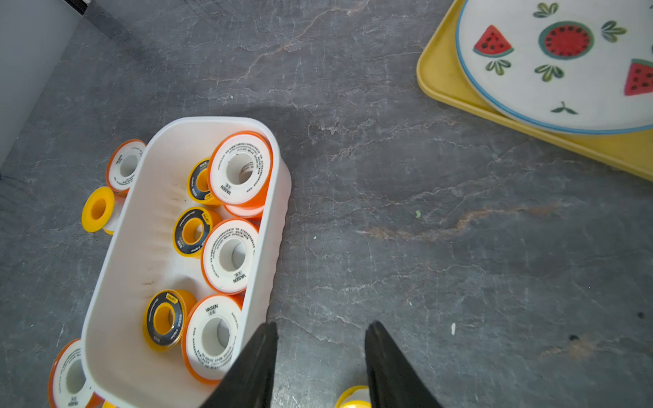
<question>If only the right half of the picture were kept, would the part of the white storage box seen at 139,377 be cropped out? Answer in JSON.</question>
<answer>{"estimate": "yes"}</answer>
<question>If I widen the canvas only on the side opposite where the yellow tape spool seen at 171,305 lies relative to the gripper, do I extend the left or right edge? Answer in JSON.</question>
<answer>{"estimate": "right"}</answer>
